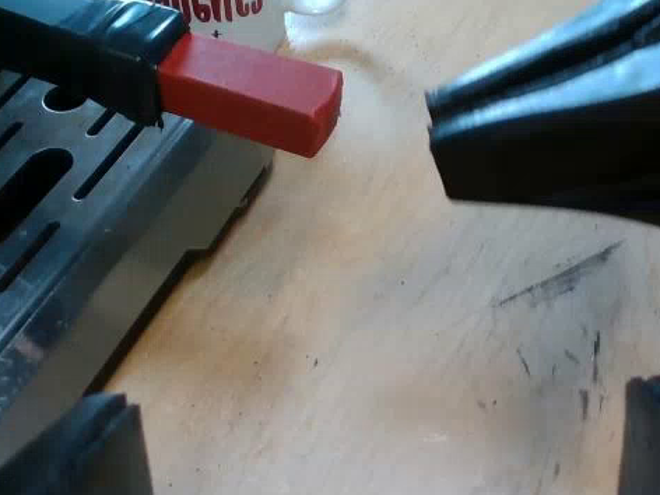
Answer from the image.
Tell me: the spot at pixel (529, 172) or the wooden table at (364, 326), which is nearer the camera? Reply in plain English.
Of the spot at pixel (529, 172) and the wooden table at (364, 326), the one in front from the camera's view is the spot at pixel (529, 172).

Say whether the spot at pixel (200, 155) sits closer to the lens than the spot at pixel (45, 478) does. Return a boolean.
false

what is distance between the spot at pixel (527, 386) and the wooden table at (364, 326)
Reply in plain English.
Going straight from the spot at pixel (527, 386) to the wooden table at (364, 326) covers 7 cm.

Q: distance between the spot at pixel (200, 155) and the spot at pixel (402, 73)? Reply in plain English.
The actual distance between the spot at pixel (200, 155) and the spot at pixel (402, 73) is close to 16 cm.

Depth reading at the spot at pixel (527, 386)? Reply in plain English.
The spot at pixel (527, 386) lies at roughly 34 cm from the camera.

